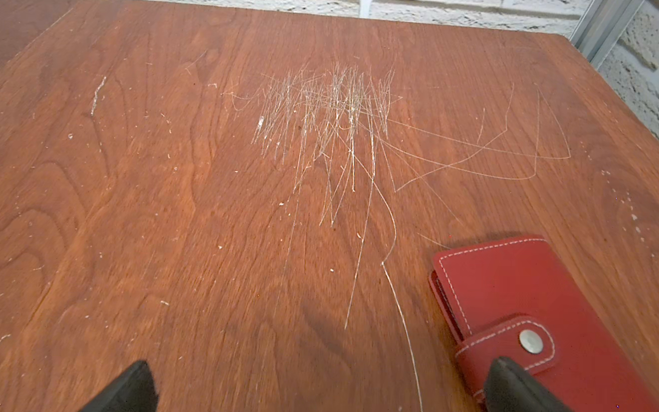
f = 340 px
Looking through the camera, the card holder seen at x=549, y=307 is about 0.18 m away.
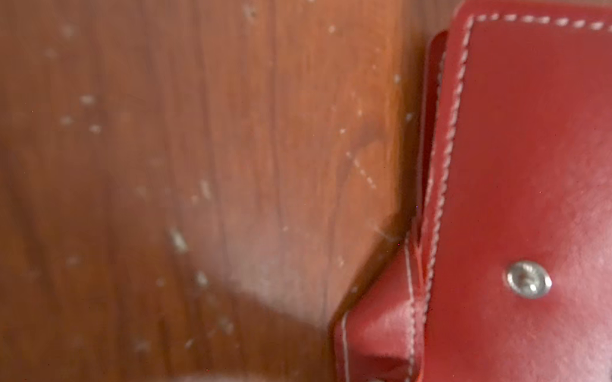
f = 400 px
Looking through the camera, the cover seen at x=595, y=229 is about 0.07 m away.
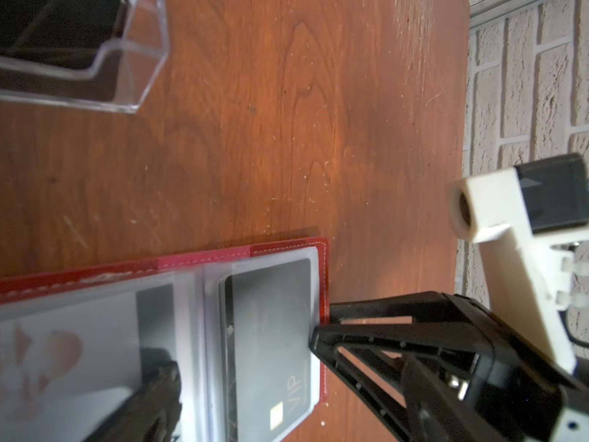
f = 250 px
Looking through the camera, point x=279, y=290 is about 0.13 m away.
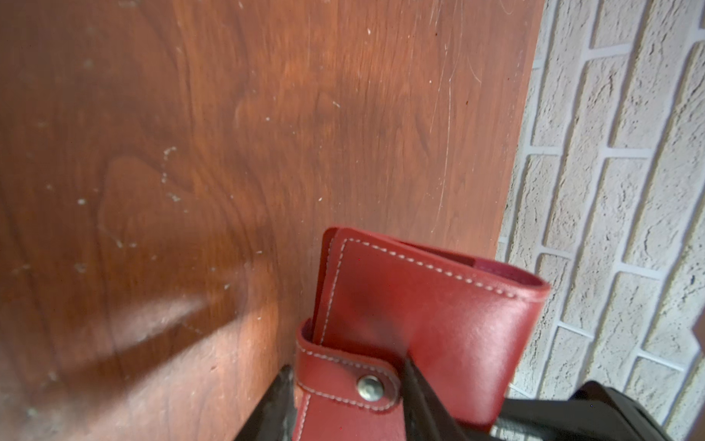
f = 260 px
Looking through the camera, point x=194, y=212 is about 0.09 m away.
